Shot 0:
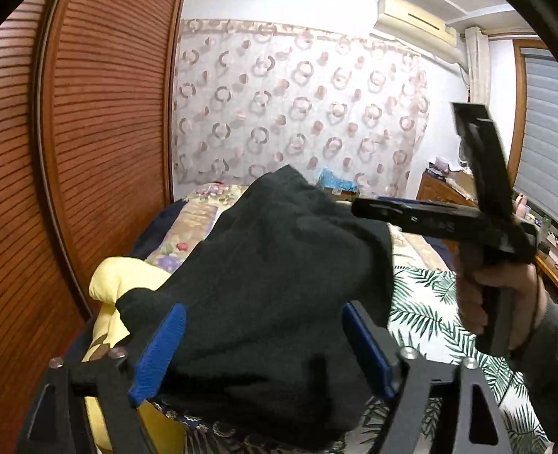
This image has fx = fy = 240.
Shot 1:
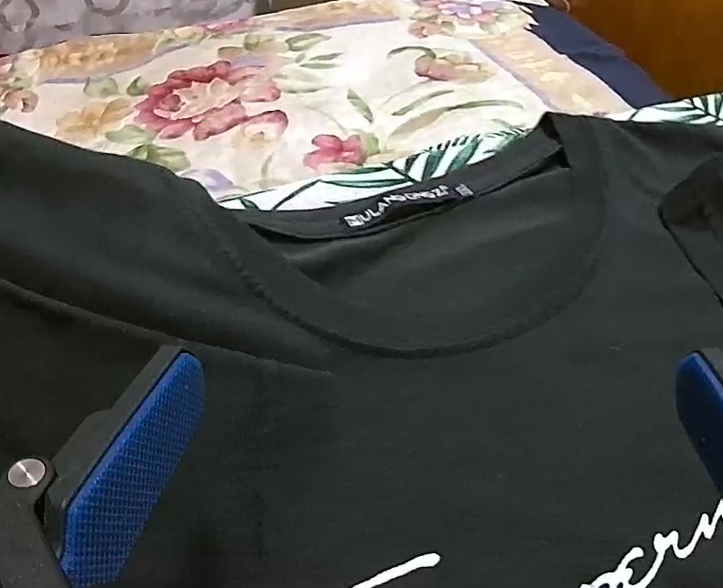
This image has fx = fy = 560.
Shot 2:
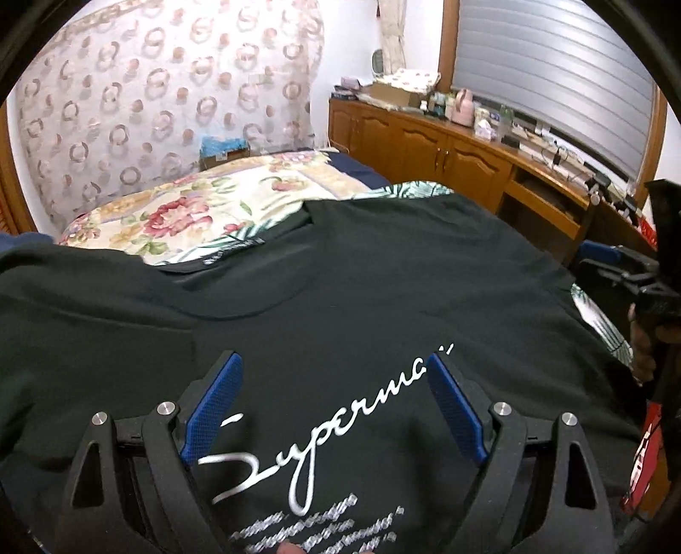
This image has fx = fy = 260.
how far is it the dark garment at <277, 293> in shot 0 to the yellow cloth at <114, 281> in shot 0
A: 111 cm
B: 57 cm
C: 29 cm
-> C
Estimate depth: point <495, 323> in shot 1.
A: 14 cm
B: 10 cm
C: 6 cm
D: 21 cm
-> D
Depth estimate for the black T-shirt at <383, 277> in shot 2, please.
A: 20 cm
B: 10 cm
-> A
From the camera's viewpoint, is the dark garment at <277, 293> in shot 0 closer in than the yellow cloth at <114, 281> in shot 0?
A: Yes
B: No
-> A
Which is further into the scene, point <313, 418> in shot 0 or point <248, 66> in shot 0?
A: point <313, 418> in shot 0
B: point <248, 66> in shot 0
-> B
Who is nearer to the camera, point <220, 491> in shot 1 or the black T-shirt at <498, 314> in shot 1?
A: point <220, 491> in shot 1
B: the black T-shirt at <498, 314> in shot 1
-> A
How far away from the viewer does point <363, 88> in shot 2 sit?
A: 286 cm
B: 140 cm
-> B
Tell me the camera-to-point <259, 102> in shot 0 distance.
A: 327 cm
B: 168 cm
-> B
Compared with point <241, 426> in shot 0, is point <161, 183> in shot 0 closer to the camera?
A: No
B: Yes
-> A
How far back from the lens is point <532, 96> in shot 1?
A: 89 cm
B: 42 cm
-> A
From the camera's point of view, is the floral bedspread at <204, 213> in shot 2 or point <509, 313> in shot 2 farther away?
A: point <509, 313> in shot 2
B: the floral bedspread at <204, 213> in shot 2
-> B
